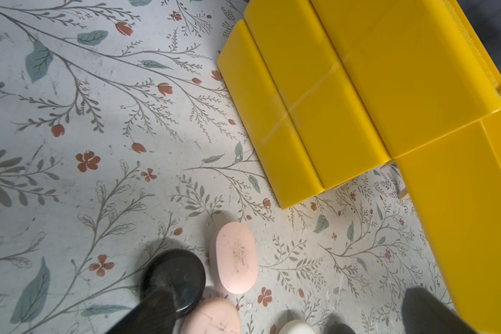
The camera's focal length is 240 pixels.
<question>gripper pushed 5 cm where it points... still short of the black case located at column 180, row 275?</question>
<answer>yes</answer>
<question>side-to-side offset of the black case located at column 180, row 275 from fingertips
(Unit: centimeters)</question>
<answer>8.2 cm to the left</answer>
